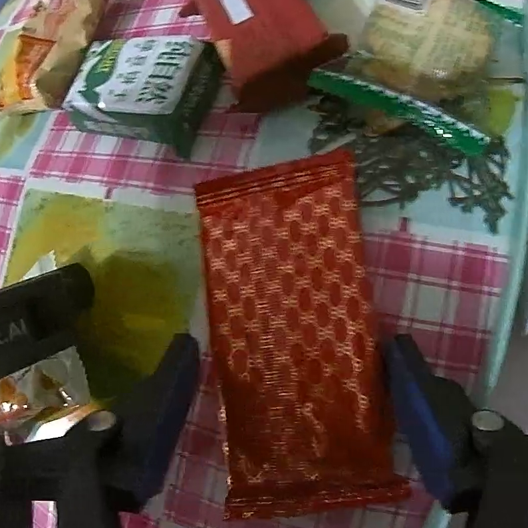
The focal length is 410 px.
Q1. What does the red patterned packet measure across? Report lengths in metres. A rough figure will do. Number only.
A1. 0.05

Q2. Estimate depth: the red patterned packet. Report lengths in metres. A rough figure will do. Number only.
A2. 0.12

